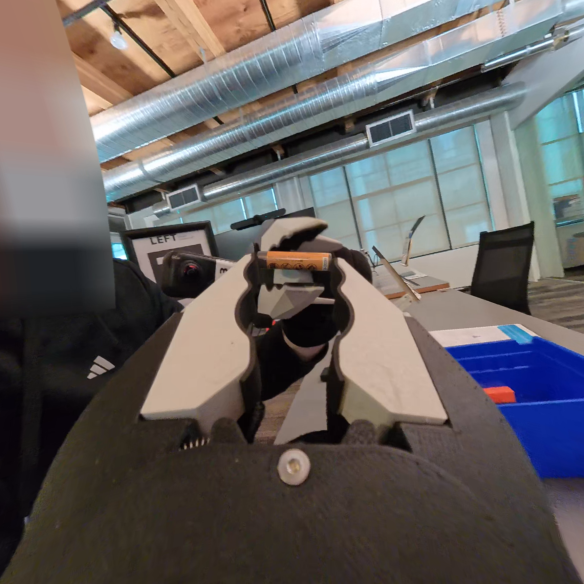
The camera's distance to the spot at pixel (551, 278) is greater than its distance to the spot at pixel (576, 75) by 3.8 ft.
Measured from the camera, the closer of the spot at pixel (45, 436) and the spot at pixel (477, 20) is the spot at pixel (45, 436).
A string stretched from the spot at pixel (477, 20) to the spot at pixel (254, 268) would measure 13.2 ft.
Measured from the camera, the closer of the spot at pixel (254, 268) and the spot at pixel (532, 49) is the spot at pixel (254, 268).
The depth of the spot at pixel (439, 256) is 15.7 ft.
